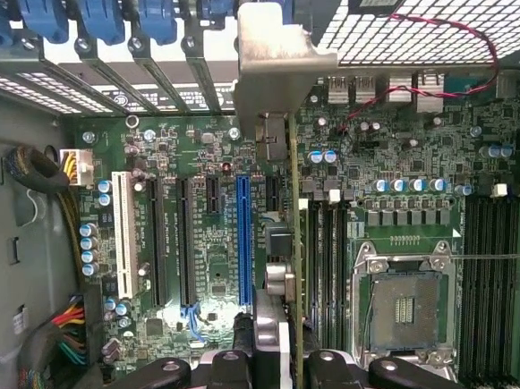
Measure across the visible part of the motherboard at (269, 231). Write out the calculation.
Actual span ~ 30.5 cm
Edge pixels: (84, 229), (516, 235)
Apparent span = sqrt((516 - 84)**2 + (235 - 229)**2) = 432 px
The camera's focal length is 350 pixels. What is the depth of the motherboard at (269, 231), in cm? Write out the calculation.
Depth = focal length * actual span / apparent span = 350 * 30.5 / 432 = 24.7 cm
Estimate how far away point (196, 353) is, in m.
0.26
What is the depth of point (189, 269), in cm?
24.7
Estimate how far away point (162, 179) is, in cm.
24.5
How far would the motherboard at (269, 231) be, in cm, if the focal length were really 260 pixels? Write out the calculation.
Depth = focal length * actual span / apparent span = 260 * 30.5 / 432 = 18.4 cm
